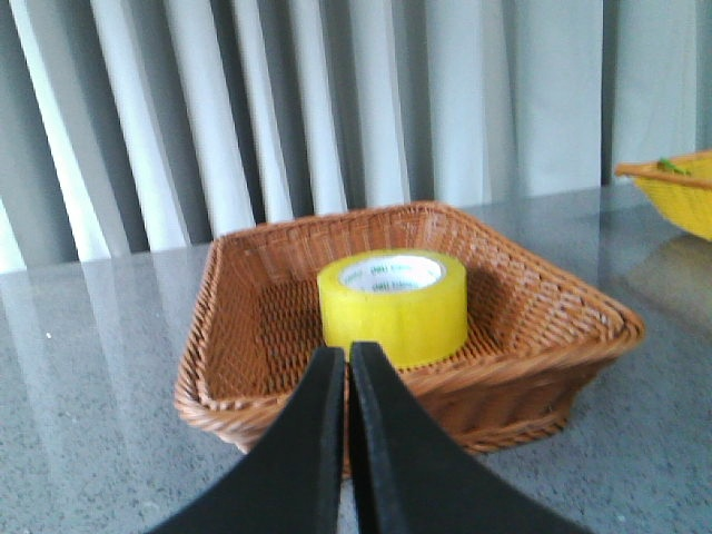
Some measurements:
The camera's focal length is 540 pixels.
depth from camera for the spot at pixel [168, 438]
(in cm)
34.1cm.
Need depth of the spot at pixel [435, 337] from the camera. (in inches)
It's 14.5in away.
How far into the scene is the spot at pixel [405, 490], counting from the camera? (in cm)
That's 6.4cm.
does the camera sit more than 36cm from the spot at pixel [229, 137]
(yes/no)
yes
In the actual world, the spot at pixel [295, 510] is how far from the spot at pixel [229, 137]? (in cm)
roughly 72.1cm
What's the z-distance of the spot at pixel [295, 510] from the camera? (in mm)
It's roughly 61mm from the lens.
